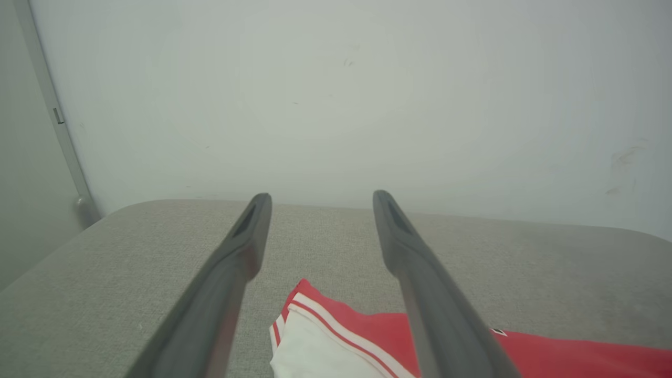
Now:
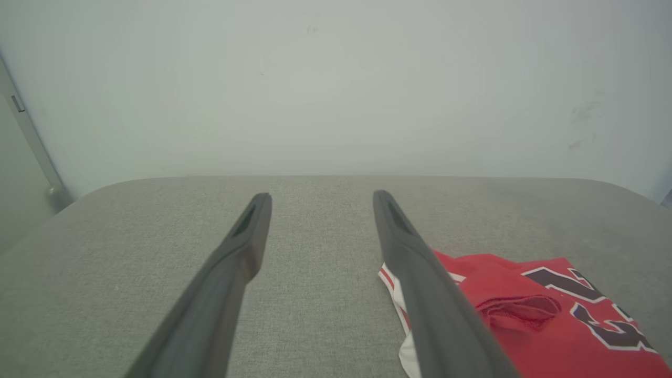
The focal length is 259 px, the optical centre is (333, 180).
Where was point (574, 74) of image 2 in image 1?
[613, 119]
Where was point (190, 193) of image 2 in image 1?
[217, 222]
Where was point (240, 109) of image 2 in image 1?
[270, 138]
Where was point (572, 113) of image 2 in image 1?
[611, 158]
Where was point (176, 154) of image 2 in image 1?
[203, 176]
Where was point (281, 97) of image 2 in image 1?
[311, 128]
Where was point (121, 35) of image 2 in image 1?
[164, 62]
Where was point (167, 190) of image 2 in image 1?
[194, 217]
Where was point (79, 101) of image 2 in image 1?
[117, 120]
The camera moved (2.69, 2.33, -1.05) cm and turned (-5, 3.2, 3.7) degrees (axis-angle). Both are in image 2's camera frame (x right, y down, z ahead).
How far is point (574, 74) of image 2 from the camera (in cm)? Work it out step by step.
Same point in image 1: (613, 119)
Lens distortion: too large to triangulate
Depth ≈ 61.0 cm
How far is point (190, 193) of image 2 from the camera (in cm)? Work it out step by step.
Same point in image 1: (217, 222)
Lens distortion: small
Corrected for the turn = (217, 222) rotated by (5, -3.2, -3.7) degrees = (203, 208)
Disparity in y = 208 − 193 = 15 px
Pixels from centre = 208 − 180 = 28 px
Depth = (focal length × move down − pixels from centre × move ahead) ÷ disparity = (259 × 2.33 − 28 × (-1.05)) ÷ 15 = (603.47 − (-29.4)) ÷ 15 = 632.87 ÷ 15 = 42.2 cm
